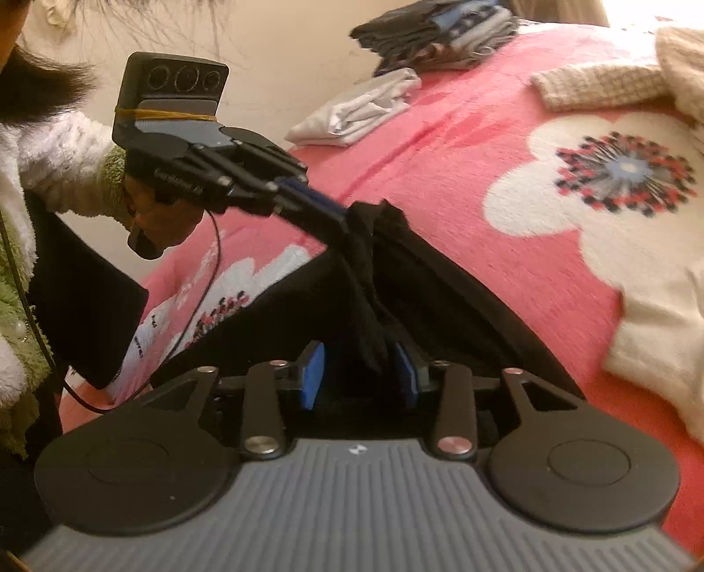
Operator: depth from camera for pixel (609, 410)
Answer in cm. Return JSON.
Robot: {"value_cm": 11.5}
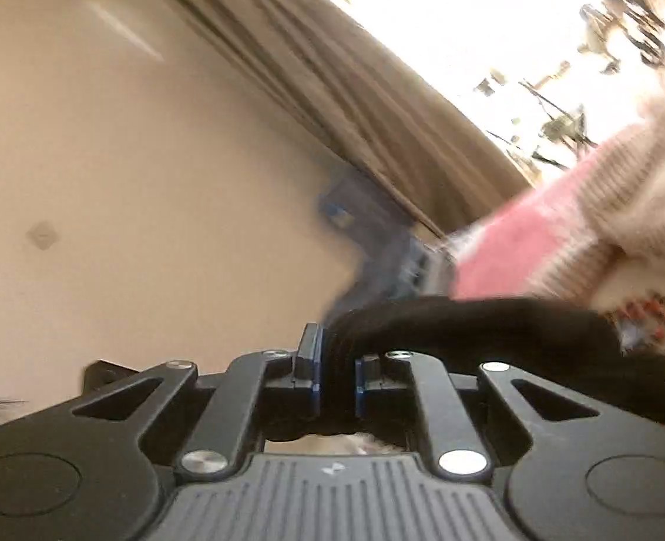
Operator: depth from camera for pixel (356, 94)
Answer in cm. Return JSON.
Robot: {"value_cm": 161.4}
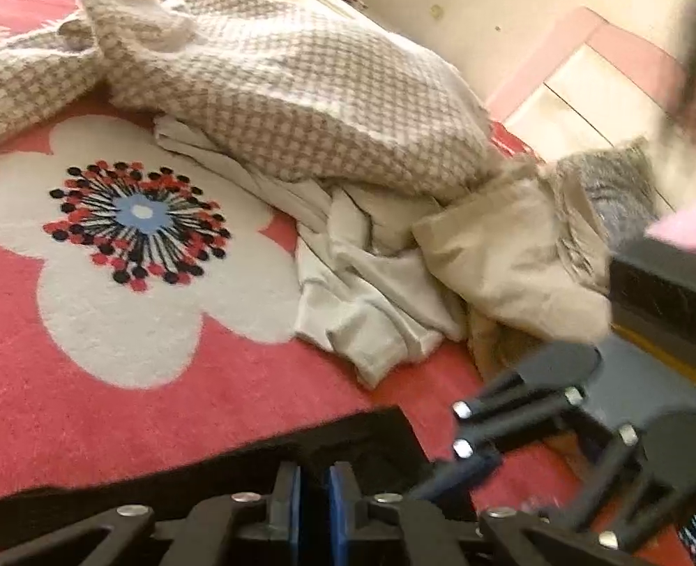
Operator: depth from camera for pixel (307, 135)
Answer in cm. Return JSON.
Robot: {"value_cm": 40.3}
